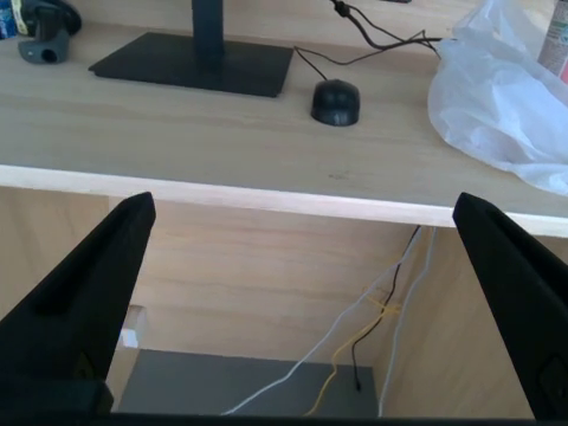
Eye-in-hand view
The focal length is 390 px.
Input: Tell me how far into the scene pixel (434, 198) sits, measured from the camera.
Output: 29.3 cm
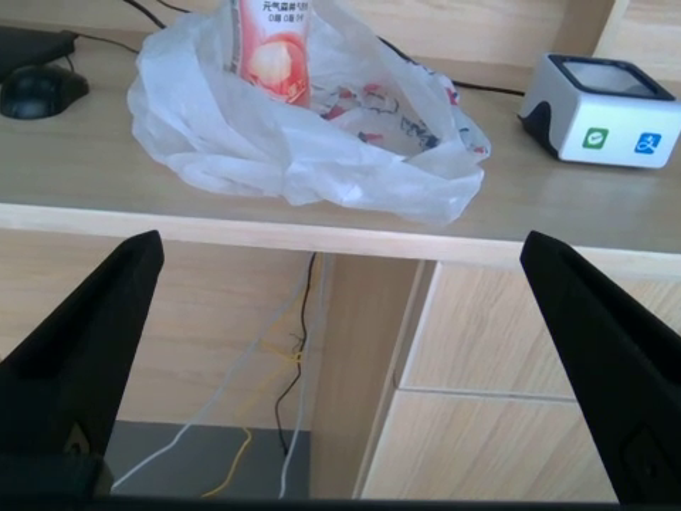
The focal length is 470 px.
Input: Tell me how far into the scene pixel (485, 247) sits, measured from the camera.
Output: 29.1 cm
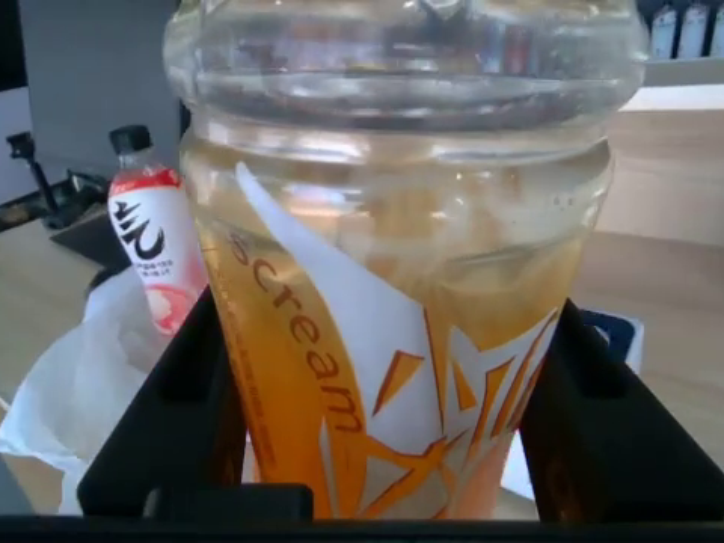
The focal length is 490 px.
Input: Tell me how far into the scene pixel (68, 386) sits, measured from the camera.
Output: 34.4 cm
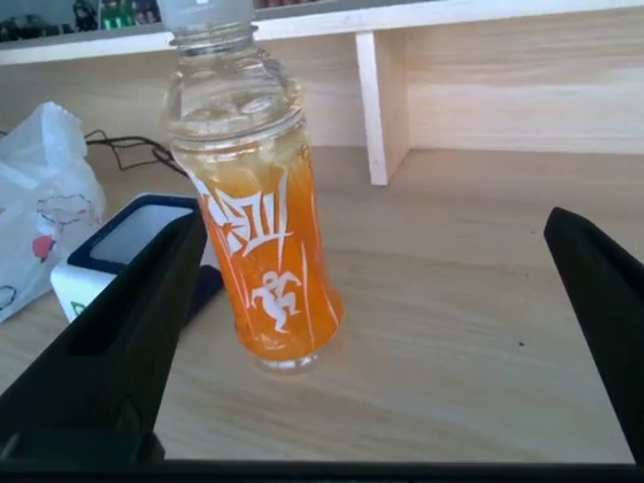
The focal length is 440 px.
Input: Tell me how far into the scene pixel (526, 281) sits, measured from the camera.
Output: 30.6 cm
